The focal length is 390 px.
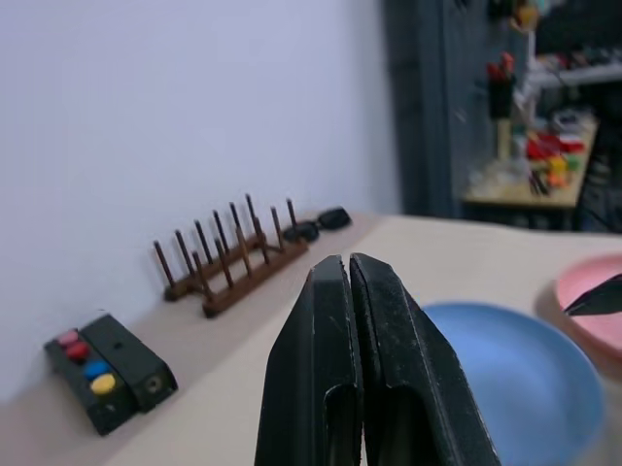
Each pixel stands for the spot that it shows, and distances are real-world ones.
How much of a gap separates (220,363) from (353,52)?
2.470ft

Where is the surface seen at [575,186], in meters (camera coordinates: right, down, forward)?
(0.760, -0.138, 1.083)

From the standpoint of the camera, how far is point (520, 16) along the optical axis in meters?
1.256

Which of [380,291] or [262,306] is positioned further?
[262,306]

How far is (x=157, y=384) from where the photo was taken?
0.393 m

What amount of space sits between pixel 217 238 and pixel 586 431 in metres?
0.534

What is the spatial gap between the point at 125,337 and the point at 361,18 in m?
0.836

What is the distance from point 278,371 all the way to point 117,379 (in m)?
0.397

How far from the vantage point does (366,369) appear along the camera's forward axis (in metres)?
0.064

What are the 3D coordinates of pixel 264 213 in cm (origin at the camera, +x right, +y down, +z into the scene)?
(-8.6, -4.1, 73.2)

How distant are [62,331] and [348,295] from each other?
53.2 centimetres

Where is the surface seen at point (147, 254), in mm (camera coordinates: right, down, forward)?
(-239, 30, 562)

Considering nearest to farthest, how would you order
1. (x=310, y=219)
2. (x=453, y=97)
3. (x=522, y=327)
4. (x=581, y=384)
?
(x=581, y=384) < (x=522, y=327) < (x=310, y=219) < (x=453, y=97)

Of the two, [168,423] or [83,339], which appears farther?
[83,339]

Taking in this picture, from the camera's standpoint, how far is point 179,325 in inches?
20.59

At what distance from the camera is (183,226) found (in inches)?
23.73

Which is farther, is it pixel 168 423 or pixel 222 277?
pixel 222 277

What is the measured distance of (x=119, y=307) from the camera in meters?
0.538

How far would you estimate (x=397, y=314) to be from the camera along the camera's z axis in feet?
0.232

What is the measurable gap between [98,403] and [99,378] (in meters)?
0.030

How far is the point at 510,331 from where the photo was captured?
36.8cm

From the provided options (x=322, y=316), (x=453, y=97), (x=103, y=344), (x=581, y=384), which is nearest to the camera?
(x=322, y=316)

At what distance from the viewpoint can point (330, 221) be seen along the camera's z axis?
0.707 m
